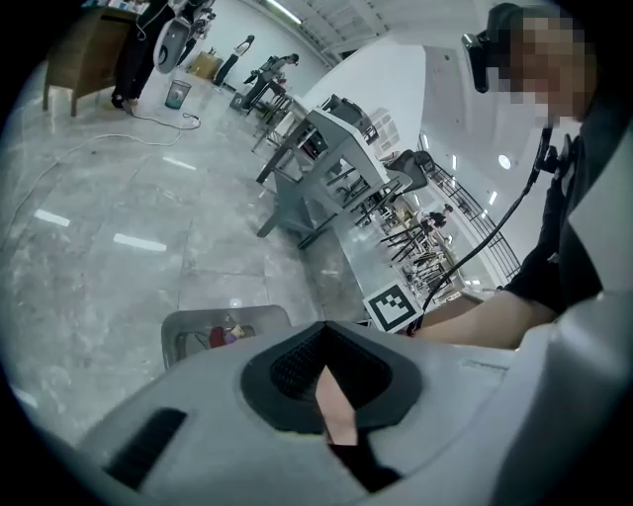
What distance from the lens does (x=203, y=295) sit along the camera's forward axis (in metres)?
0.490

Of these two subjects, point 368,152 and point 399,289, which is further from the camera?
point 368,152

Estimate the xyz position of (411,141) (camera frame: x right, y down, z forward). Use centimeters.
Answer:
(265.1, -313.9, 343.6)

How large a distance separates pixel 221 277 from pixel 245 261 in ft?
0.540

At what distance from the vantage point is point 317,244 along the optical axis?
1.088 meters

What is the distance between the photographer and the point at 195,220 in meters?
0.614

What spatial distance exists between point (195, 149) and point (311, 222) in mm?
1106

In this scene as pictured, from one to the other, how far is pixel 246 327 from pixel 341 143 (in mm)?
881

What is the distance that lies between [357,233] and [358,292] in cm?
74.9

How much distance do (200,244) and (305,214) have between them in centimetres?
74.2

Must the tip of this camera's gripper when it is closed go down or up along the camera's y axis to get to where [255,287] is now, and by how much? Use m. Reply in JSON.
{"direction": "down", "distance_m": 0.141}

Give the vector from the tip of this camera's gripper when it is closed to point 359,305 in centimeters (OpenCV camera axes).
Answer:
(20.9, 27.8, 70.0)

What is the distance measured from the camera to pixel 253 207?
101.2 cm

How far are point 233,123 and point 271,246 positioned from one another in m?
2.102

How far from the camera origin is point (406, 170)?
145.2 centimetres

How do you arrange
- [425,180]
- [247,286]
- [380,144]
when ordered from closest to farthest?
[247,286], [425,180], [380,144]

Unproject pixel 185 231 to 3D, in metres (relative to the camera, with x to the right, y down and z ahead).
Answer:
(-0.633, -0.077, 0.550)

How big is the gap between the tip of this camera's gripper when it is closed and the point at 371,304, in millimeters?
122

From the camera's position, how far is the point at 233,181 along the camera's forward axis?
985 millimetres

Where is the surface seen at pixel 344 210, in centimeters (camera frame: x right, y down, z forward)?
(14.7, -23.9, 93.1)

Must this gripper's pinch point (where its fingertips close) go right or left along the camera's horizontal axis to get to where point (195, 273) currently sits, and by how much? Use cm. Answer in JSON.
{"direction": "left", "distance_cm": 53.3}

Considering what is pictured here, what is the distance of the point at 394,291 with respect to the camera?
205mm

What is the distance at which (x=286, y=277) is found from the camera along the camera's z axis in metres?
0.887

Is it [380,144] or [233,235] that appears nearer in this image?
[233,235]

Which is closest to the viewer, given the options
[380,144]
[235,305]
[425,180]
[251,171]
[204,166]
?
[235,305]

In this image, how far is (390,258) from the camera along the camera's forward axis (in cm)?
206.4
